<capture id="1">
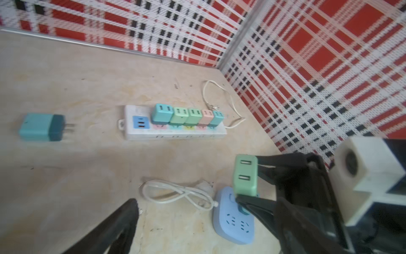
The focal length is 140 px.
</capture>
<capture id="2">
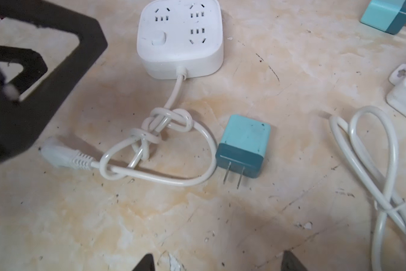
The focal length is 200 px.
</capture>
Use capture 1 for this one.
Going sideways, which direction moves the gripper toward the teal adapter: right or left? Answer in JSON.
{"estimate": "left"}
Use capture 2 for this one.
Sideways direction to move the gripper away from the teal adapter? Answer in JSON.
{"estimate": "left"}
